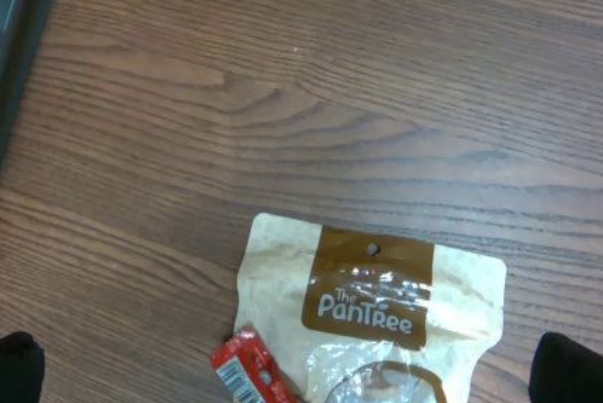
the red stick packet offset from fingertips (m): left: 0.021, then down: 0.141, then forward: 0.135
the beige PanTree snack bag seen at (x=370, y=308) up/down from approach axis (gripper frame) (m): down: 0.109
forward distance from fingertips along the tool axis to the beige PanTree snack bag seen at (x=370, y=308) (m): 0.148
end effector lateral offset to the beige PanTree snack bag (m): right: 0.055
